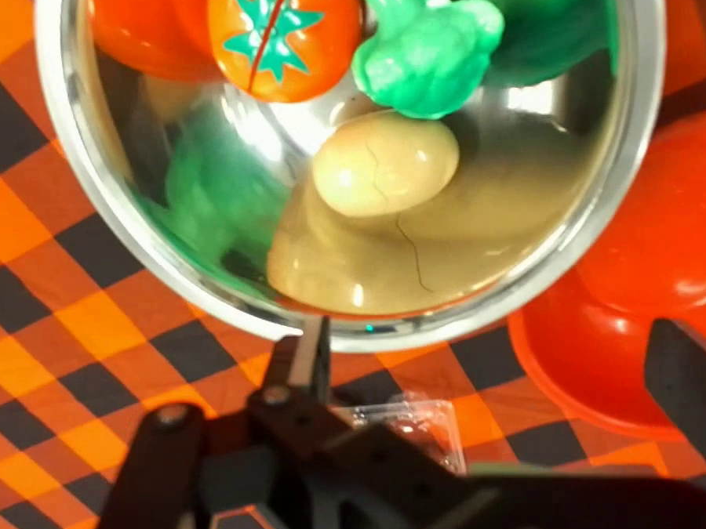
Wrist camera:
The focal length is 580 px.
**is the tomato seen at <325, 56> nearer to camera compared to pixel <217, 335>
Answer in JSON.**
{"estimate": true}

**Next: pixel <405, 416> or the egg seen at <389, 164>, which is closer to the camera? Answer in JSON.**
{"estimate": "egg seen at <389, 164>"}

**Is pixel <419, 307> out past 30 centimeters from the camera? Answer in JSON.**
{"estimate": false}

